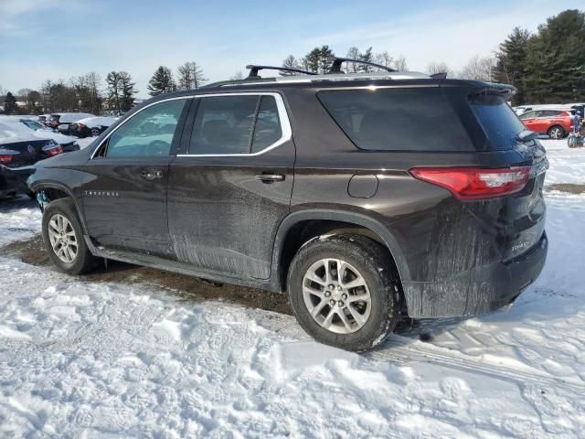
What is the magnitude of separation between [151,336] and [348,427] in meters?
1.67

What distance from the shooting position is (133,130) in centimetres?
420

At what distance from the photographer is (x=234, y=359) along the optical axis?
120 inches

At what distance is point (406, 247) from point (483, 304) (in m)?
0.59

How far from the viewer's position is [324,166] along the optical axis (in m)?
2.99

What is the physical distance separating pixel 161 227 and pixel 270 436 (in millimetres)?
2098

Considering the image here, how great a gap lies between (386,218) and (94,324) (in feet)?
7.86

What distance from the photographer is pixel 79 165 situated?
4.44 meters

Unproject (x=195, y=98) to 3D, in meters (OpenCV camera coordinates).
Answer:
(-0.80, -1.00, 3.80)

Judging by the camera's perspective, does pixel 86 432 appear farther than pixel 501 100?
No

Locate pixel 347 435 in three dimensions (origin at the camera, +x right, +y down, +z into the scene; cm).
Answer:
(28, 110, 234)

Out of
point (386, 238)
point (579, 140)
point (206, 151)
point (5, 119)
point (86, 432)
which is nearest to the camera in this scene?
point (86, 432)

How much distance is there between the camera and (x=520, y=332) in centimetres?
335

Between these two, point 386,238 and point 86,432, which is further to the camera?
point 386,238

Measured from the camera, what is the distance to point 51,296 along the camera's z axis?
4113mm

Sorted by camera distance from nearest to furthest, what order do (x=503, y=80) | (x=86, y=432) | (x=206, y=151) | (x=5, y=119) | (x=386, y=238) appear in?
1. (x=86, y=432)
2. (x=386, y=238)
3. (x=206, y=151)
4. (x=5, y=119)
5. (x=503, y=80)

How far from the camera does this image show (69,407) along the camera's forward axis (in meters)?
2.58

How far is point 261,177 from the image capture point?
10.7 feet

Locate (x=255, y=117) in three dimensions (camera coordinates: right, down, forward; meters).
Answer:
(-0.28, -0.76, 3.43)

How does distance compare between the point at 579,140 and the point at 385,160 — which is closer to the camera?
the point at 385,160

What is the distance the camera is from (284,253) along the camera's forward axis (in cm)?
336

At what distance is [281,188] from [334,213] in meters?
0.43

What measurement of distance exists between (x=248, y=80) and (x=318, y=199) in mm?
1353
